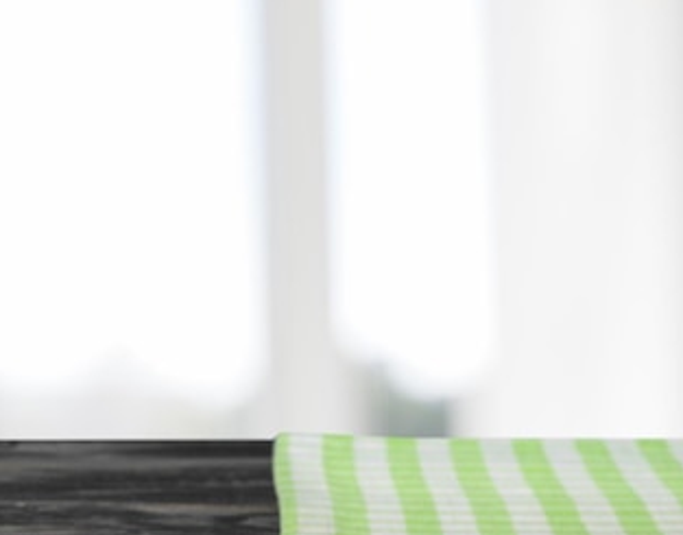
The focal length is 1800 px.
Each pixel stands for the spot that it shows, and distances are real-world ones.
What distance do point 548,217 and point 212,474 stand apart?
7.27 ft

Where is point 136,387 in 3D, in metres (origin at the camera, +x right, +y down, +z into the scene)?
(-0.32, 0.19, 2.82)

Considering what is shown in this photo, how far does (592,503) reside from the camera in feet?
2.22

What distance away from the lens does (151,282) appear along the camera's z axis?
276 centimetres

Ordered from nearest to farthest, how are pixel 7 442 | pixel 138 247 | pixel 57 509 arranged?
1. pixel 57 509
2. pixel 7 442
3. pixel 138 247

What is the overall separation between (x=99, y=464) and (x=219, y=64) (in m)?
2.12

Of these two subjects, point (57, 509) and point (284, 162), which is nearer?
point (57, 509)

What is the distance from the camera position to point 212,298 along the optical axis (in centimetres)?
278

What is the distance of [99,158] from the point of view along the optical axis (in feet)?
9.01

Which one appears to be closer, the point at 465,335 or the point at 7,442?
the point at 7,442

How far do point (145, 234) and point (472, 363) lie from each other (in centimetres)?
57

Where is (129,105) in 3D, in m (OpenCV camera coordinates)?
(-0.32, -0.25, 2.76)

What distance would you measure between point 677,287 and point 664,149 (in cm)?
22

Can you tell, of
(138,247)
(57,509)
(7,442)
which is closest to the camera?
(57,509)

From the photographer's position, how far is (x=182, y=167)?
9.08ft

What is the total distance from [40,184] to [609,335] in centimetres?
94

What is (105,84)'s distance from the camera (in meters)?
2.76

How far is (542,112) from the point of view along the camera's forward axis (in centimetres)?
289

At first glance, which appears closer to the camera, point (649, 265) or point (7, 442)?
point (7, 442)

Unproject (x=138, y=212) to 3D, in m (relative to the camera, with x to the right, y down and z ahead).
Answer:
(-0.31, -0.08, 2.76)

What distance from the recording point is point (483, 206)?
2.85 meters

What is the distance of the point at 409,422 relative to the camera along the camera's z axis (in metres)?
2.92

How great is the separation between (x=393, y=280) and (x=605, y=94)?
47cm
